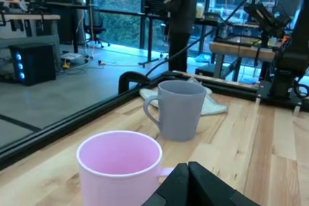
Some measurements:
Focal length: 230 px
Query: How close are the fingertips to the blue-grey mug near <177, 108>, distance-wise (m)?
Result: 0.305
